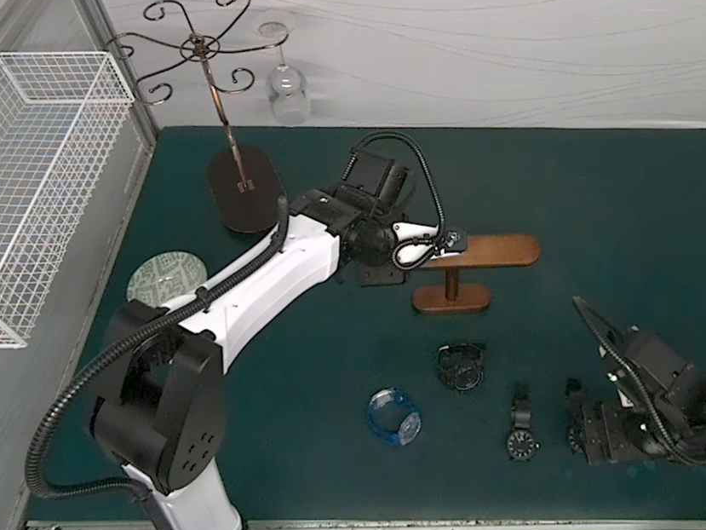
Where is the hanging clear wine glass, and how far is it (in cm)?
(287, 87), 99.6 cm
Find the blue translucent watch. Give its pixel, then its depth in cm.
(390, 412), 88.0 cm
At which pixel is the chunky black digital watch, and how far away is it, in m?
(461, 365), 0.877 m
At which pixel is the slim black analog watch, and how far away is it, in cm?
(521, 445), 84.2 cm
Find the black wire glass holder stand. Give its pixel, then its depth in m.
(246, 183), 1.134 m
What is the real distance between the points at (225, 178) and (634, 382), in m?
0.798
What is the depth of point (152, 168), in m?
1.183
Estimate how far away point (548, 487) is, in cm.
83.0
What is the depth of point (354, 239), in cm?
64.0
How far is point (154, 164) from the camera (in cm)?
119.7
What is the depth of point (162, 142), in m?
1.242
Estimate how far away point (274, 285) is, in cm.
54.5
